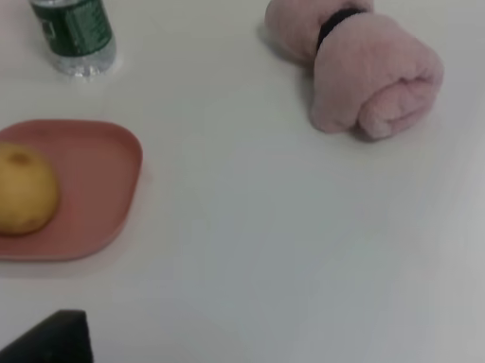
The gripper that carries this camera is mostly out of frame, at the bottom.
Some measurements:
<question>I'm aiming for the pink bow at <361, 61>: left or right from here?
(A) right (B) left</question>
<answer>(A) right</answer>
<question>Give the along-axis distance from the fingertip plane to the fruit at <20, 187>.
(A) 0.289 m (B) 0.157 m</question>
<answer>(A) 0.289 m</answer>
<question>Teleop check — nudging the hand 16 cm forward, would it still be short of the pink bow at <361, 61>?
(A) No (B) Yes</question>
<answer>(B) Yes</answer>
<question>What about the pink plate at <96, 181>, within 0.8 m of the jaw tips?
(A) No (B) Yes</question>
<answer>(B) Yes</answer>
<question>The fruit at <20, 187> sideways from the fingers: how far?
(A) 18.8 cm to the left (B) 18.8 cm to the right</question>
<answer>(A) 18.8 cm to the left</answer>
